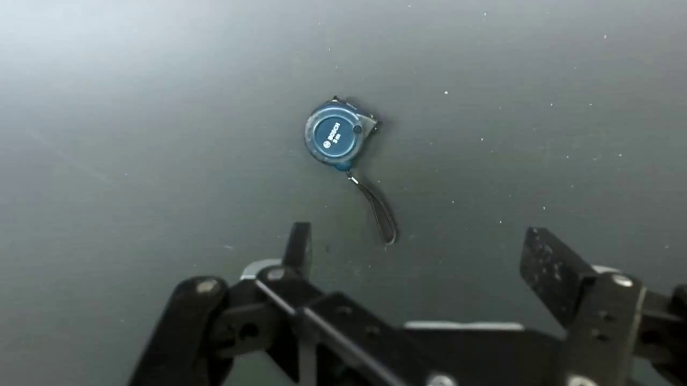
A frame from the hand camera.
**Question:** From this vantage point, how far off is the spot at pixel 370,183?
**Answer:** 420 mm

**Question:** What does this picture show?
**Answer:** A blue and black Bosch tape measure with a wrist strap lies on a plain dark surface, with the black fingers of a gripper in the foreground.

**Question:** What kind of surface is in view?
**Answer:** It is a plain, smooth, dark grey surface with some small light specks on it.

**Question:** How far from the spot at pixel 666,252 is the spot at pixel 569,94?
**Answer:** 208 mm

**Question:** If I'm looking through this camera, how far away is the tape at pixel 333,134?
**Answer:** 373 mm

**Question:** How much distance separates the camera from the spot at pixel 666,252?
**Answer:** 418 mm

